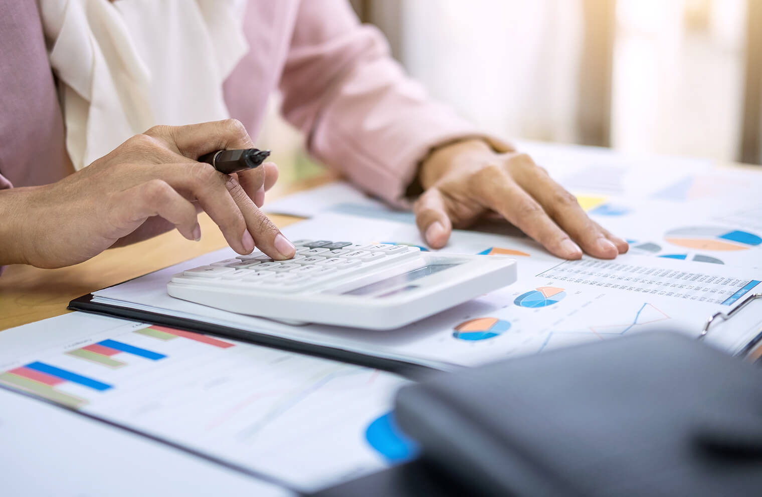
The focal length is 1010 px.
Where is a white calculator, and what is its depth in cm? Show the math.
Position in the image: (344, 282)
Endpoints: (167, 288), (514, 279)
Apparent size = sqrt((514 - 167)^2 + (288 - 279)^2) = 347 px
True size ≈ 18.7 cm
Distance = focal length * true size / apparent size = 1010 * 18.7 / 347 = 54.4 cm
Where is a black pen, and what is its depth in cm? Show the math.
Position in the image: (234, 159)
Endpoints: (199, 161), (269, 155)
Apparent size = sqrt((269 - 199)^2 + (161 - 155)^2) = 70 px
True size ≈ 4.1 cm
Distance = focal length * true size / apparent size = 1010 * 4.1 / 70 = 59.2 cm
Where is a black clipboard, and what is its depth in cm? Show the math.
Position in the image: (252, 338)
Endpoints: (72, 301), (432, 371)
Apparent size = sqrt((432 - 72)^2 + (371 - 301)^2) = 367 px
True size ≈ 19.0 cm
Distance = focal length * true size / apparent size = 1010 * 19.0 / 367 = 52.3 cm
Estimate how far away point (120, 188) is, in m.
0.588
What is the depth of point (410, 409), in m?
0.393
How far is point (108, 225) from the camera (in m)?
0.593
